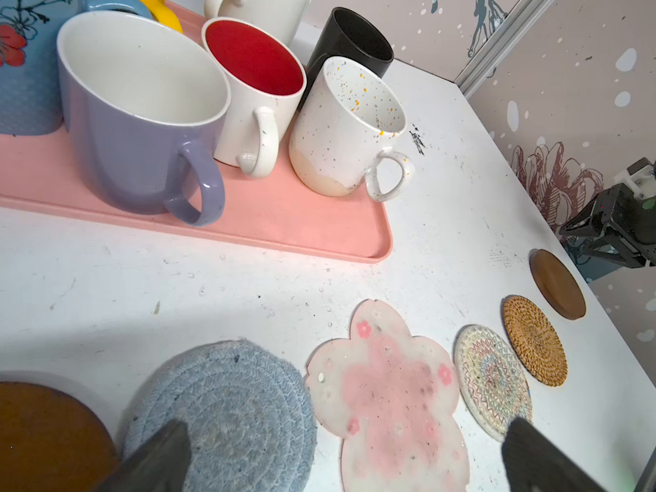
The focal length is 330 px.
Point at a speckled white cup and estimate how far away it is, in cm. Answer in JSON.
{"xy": [351, 123], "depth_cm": 26.6}
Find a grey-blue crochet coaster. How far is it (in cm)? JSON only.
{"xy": [234, 391], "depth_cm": 20.4}
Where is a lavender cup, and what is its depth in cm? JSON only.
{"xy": [143, 85], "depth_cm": 23.1}
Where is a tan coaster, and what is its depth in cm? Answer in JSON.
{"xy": [536, 342], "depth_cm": 40.5}
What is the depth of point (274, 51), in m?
0.289
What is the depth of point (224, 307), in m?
0.234
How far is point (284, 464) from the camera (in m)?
0.198
